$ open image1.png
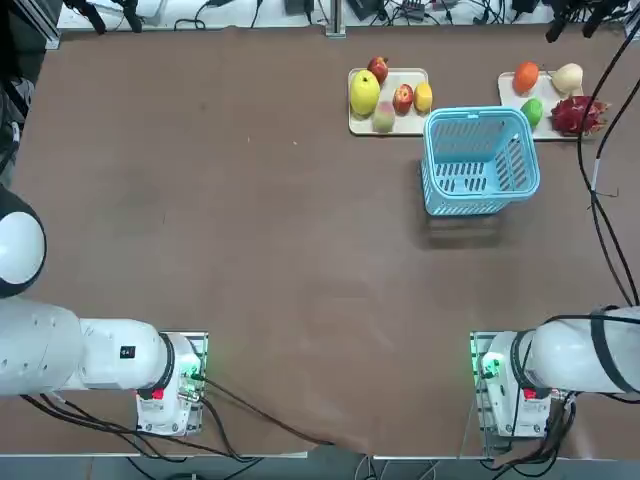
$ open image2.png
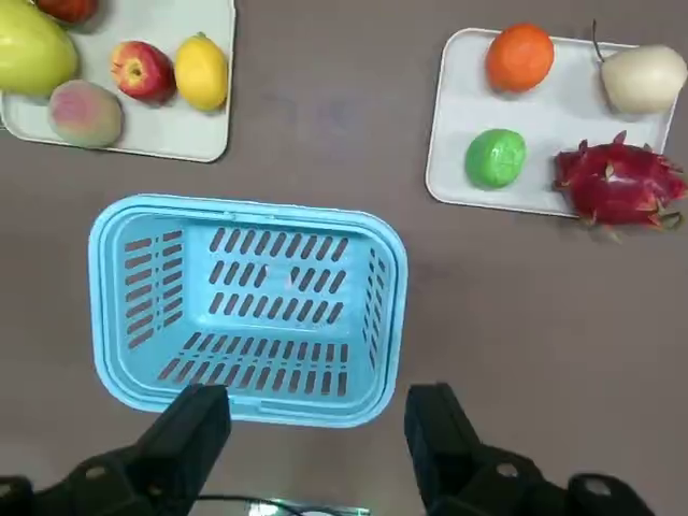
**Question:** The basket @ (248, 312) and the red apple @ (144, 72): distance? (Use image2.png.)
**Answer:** 33.8 cm

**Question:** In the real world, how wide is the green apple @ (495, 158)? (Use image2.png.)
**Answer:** 7.4 cm

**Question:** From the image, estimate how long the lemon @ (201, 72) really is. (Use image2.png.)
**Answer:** 8.9 cm

